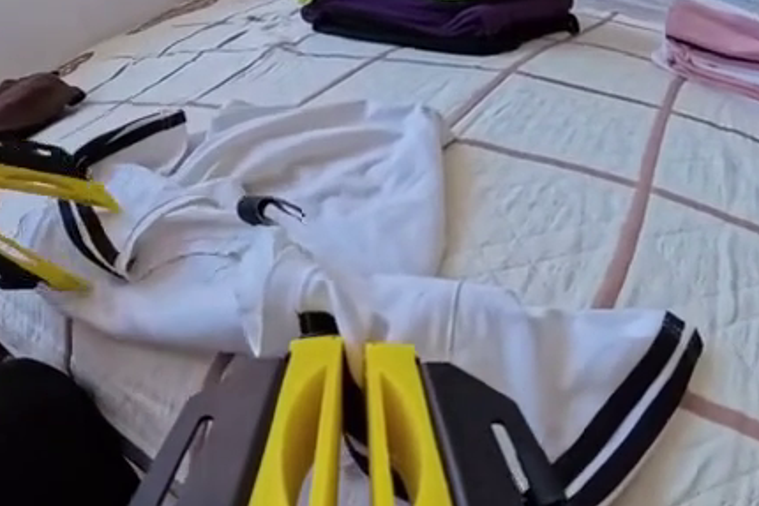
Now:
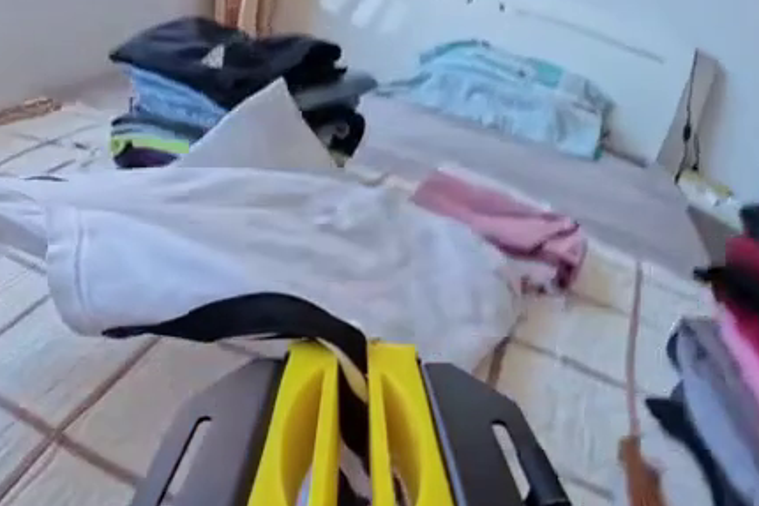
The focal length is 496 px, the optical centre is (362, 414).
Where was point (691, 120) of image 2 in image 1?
out of view
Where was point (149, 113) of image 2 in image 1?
out of view
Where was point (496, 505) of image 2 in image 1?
on the gripper
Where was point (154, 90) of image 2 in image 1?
out of view
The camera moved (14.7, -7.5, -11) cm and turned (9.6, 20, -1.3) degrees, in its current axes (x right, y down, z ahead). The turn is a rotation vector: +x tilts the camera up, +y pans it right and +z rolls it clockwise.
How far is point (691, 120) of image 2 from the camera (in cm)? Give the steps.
Match in image 1: out of view, so can't triangulate
Depth ~ 157.7 cm
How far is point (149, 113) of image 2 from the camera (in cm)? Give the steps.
Match in image 1: out of view, so can't triangulate
Depth ~ 78.0 cm
